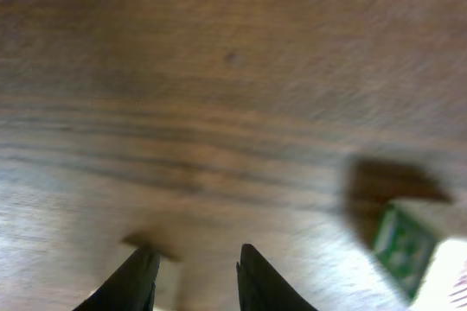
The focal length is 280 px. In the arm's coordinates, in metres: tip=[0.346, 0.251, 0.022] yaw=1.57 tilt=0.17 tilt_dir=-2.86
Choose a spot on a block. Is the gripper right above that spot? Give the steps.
Block: at (424, 250)
Going straight down, the gripper lands at: (198, 215)
Offset right in the picture ≈ 0.084 m
Offset up in the picture ≈ -0.002 m
Picture right, in the arm's axes = (cos(yaw), sin(yaw)) = (cos(1.57), sin(1.57)) = (0.001, 1.000)
Picture up, in the arm's axes = (-sin(yaw), cos(yaw)) = (-1.000, 0.001)
Move = offset right · picture right + offset up · picture up = 0.084 · (0.001, 1.000) + (-0.002) · (-1.000, 0.001) = (0.002, 0.084) m
Goal = tip + move = (0.346, 0.251) + (0.002, 0.084) = (0.348, 0.335) m
Distance to move = √(0.002² + 0.084²) = 0.084 m
Lined up (within 0.02 m)? 0.084 ≥ 0.02, so no
